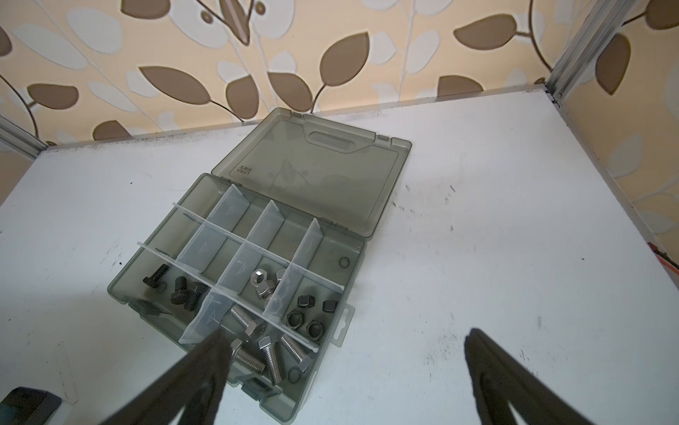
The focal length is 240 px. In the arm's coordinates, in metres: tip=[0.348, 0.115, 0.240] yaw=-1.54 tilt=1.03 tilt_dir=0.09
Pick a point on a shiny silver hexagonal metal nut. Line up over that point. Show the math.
Shiny silver hexagonal metal nut: pixel (265, 288)
Spot straight below the gripper: (366, 358)
Offset right in the picture ≈ -0.133 m
Offset up in the picture ≈ 0.078 m
Picture right, in the arm's axes = (cos(yaw), sin(yaw)) = (cos(-1.54), sin(-1.54)) = (0.031, -1.000)
Picture up, in the arm's axes = (-sin(yaw), cos(yaw)) = (1.000, 0.031)
Move = offset right × picture right + offset up × picture up = -0.133 × (0.031, -1.000) + 0.078 × (1.000, 0.031) = (0.074, 0.135) m
New position = tip + move = (0.348, 0.115) + (0.074, 0.135) = (0.422, 0.250) m
Length of the move = √(0.074² + 0.135²) = 0.154 m
Already lined up (within 0.02 m)? 0.154 ≥ 0.02, so no
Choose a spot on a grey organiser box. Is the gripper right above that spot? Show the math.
Grey organiser box: pixel (286, 207)
Spot straight below the gripper: (366, 358)
Offset right in the picture ≈ -0.107 m
Offset up in the picture ≈ 0.181 m
Picture right, in the arm's axes = (cos(yaw), sin(yaw)) = (cos(-1.54), sin(-1.54)) = (0.031, -1.000)
Picture up, in the arm's axes = (-sin(yaw), cos(yaw)) = (1.000, 0.031)
Move = offset right × picture right + offset up × picture up = -0.107 × (0.031, -1.000) + 0.181 × (1.000, 0.031) = (0.178, 0.113) m
New position = tip + move = (0.348, 0.115) + (0.178, 0.113) = (0.526, 0.228) m
Length of the move = √(0.178² + 0.113²) = 0.211 m
Lined up (within 0.02 m)? 0.211 ≥ 0.02, so no
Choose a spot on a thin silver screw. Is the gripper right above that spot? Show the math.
Thin silver screw: pixel (267, 346)
Spot straight below the gripper: (366, 358)
Offset right in the picture ≈ -0.117 m
Offset up in the picture ≈ 0.013 m
Picture right, in the arm's axes = (cos(yaw), sin(yaw)) = (cos(-1.54), sin(-1.54)) = (0.031, -1.000)
Picture up, in the arm's axes = (-sin(yaw), cos(yaw)) = (1.000, 0.031)
Move = offset right × picture right + offset up × picture up = -0.117 × (0.031, -1.000) + 0.013 × (1.000, 0.031) = (0.009, 0.117) m
New position = tip + move = (0.348, 0.115) + (0.009, 0.117) = (0.357, 0.232) m
Length of the move = √(0.009² + 0.117²) = 0.117 m
Lined up (within 0.02 m)? 0.117 ≥ 0.02, so no
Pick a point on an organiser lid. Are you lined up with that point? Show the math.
Organiser lid: pixel (314, 163)
Spot straight below the gripper: (366, 358)
Offset right in the picture ≈ -0.077 m
Offset up in the picture ≈ 0.288 m
Picture right, in the arm's axes = (cos(yaw), sin(yaw)) = (cos(-1.54), sin(-1.54)) = (0.031, -1.000)
Picture up, in the arm's axes = (-sin(yaw), cos(yaw)) = (1.000, 0.031)
Move = offset right × picture right + offset up × picture up = -0.077 × (0.031, -1.000) + 0.288 × (1.000, 0.031) = (0.286, 0.086) m
New position = tip + move = (0.348, 0.115) + (0.286, 0.086) = (0.634, 0.201) m
Length of the move = √(0.286² + 0.086²) = 0.299 m
Lined up (within 0.02 m)? 0.299 ≥ 0.02, so no
